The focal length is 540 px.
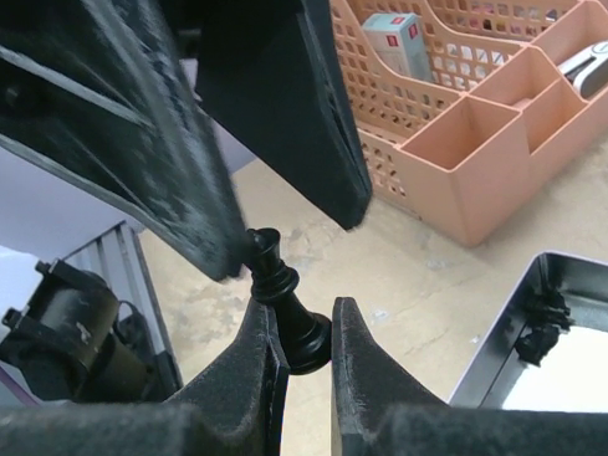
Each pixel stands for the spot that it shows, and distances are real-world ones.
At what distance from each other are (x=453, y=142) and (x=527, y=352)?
0.20m

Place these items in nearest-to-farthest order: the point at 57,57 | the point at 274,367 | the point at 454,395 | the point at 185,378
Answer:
the point at 274,367 → the point at 57,57 → the point at 454,395 → the point at 185,378

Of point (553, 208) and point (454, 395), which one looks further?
point (553, 208)

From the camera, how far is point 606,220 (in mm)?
429

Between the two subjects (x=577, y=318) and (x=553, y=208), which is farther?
(x=553, y=208)

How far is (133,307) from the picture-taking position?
550 mm

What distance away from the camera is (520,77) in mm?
496

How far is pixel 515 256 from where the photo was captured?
1.442 feet

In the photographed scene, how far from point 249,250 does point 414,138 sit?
0.37m

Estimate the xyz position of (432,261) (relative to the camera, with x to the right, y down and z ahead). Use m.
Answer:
(0.113, 0.030, 0.474)

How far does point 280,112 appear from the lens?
144 millimetres

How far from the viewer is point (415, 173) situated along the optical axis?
17.99 inches

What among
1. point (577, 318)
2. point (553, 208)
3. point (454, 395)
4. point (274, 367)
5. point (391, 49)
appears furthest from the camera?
point (391, 49)

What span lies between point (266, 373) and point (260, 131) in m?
0.08

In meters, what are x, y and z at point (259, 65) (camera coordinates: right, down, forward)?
(-0.012, -0.043, 0.145)

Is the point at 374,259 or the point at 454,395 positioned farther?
the point at 374,259

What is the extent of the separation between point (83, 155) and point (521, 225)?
40.7cm

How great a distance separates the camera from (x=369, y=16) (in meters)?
0.62

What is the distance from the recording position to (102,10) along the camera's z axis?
10.2 cm

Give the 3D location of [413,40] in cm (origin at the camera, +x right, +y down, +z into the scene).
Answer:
(11.4, -19.5, 56.8)

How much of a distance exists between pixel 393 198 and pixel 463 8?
0.27 metres

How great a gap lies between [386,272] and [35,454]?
46.3 centimetres

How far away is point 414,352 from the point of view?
0.41m
